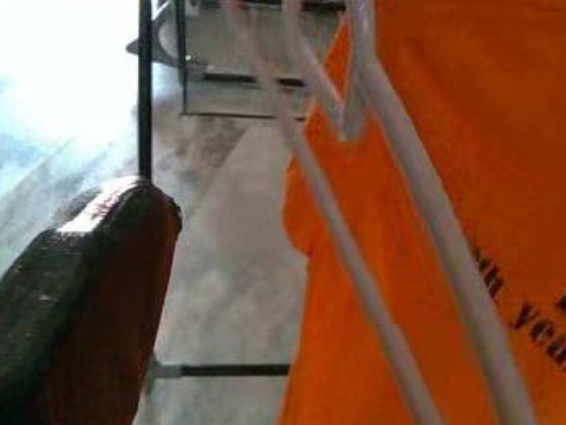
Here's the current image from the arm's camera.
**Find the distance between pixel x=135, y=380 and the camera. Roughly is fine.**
About 9 cm

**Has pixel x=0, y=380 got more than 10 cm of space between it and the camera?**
No

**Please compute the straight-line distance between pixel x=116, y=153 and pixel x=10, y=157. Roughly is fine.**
About 19 cm

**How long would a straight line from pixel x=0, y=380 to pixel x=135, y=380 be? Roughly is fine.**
About 3 cm

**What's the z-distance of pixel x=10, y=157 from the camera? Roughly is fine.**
About 125 cm

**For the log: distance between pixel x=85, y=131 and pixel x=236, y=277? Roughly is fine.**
About 48 cm

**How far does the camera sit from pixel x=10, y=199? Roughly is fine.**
About 117 cm

